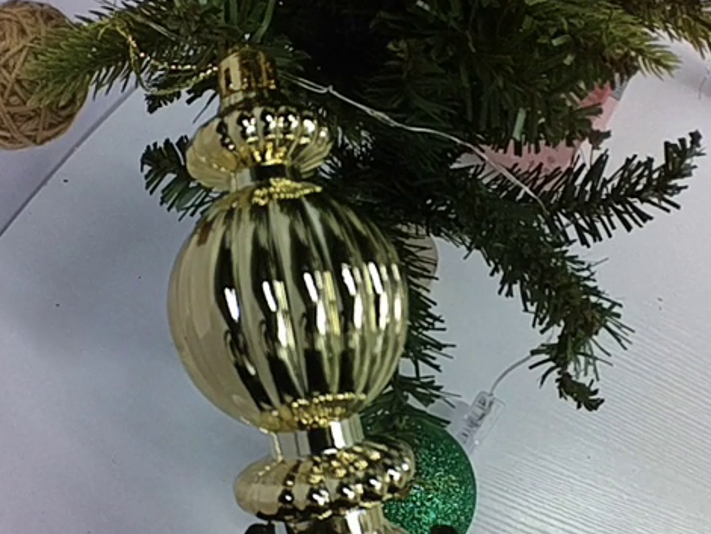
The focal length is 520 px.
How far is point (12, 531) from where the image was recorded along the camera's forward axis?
29.4 cm

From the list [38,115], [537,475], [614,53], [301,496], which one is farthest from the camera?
[537,475]

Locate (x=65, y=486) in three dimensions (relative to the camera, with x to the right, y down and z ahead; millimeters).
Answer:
(-214, 160, 314)

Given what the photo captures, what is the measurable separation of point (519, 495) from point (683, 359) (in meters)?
0.18

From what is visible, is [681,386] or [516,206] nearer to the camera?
[516,206]

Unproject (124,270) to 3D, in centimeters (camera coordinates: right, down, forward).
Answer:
(-19.4, 0.2, 40.4)

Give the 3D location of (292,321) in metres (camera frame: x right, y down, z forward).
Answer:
(-0.009, 0.007, 0.070)

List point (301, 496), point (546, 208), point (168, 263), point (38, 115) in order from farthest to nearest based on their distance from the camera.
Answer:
1. point (168, 263)
2. point (546, 208)
3. point (38, 115)
4. point (301, 496)

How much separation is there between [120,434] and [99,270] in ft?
0.48

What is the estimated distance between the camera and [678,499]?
0.30 metres

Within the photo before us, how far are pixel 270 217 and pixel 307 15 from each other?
67 mm

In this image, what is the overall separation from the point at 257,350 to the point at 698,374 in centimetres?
40.3

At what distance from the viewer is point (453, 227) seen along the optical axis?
0.21 m

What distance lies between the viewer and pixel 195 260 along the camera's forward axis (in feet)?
0.25

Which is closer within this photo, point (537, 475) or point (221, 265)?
point (221, 265)

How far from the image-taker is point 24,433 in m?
0.33

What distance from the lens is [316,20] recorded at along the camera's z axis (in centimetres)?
11.6

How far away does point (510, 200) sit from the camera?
189mm

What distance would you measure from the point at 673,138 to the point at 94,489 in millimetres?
627

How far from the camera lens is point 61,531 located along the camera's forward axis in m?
0.30

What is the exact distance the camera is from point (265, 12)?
10.8 cm

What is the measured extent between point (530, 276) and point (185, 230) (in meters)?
0.33

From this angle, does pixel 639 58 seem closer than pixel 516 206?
Yes
